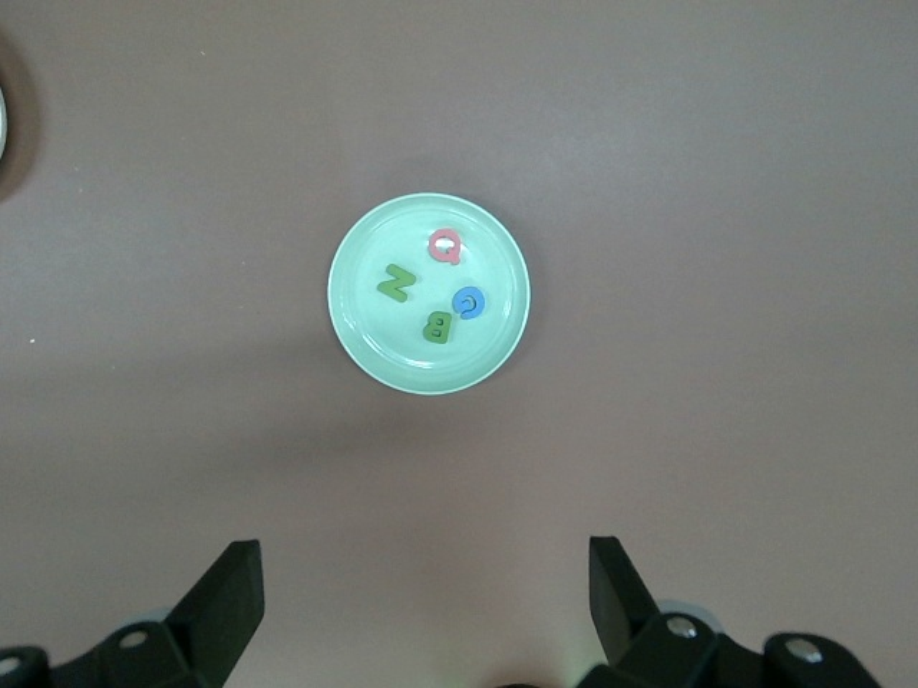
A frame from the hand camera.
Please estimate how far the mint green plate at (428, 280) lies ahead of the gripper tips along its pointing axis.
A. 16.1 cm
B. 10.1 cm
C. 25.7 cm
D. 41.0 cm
D. 41.0 cm
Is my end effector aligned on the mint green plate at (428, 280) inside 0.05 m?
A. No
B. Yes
A. No
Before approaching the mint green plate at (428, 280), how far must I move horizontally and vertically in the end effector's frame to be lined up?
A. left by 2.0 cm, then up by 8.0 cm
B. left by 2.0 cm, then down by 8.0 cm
A. left by 2.0 cm, then up by 8.0 cm
